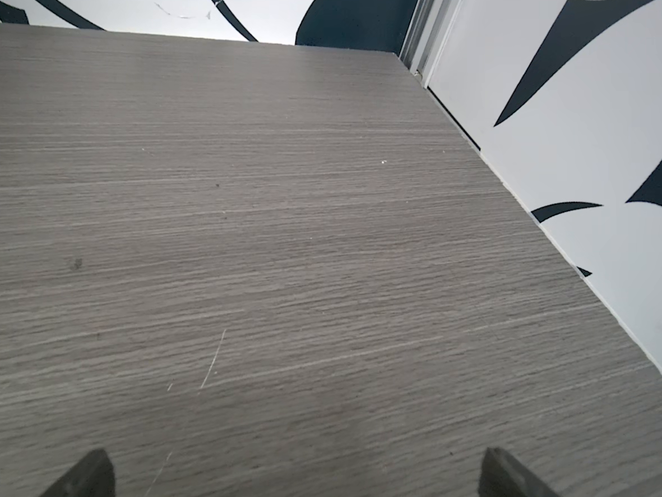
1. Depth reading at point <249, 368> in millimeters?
167
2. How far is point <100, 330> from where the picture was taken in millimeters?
158
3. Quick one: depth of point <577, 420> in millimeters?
196
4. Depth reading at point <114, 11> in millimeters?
357
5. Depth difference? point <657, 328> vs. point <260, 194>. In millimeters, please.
46
